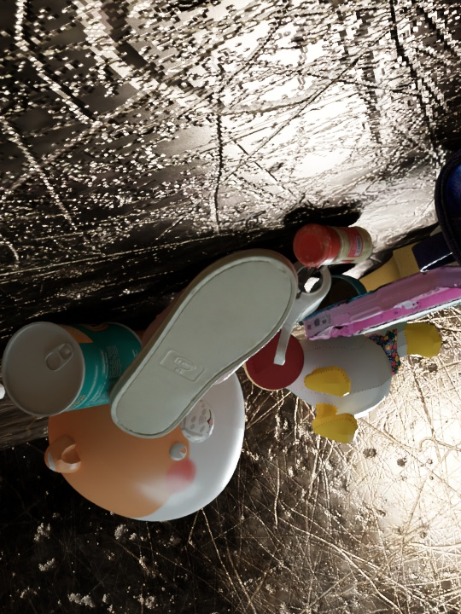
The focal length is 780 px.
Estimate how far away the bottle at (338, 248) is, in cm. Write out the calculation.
Endpoints: (292, 245), (373, 245)
Actual size ≈ 8.2 cm
Size in the image = 373 - 292 = 81 px
Distance = focal length × actual size / size in the image = 780 × 8.2 / 81 = 79.0 cm
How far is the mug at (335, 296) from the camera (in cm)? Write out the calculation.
Endpoints: (305, 318), (367, 291)
Actual size ≈ 10.0 cm
Size in the image = √((367 - 305)² + (318 - 291)²) = 68 px
Distance = focal length × actual size / size in the image = 780 × 10.0 / 68 = 114.7 cm
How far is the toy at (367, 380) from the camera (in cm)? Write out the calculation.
Endpoints: (431, 323), (319, 435)
Actual size ≈ 24.3 cm
Size in the image = √((431 - 319)² + (435 - 323)²) = 158 px
Distance = focal length × actual size / size in the image = 780 × 24.3 / 158 = 120.0 cm
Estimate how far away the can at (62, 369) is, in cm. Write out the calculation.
Endpoints: (3, 354), (138, 353)
Actual size ≈ 15.3 cm
Size in the image = √((138 - 3)² + (354 - 353)²) = 135 px
Distance = focal length × actual size / size in the image = 780 × 15.3 / 135 = 88.4 cm
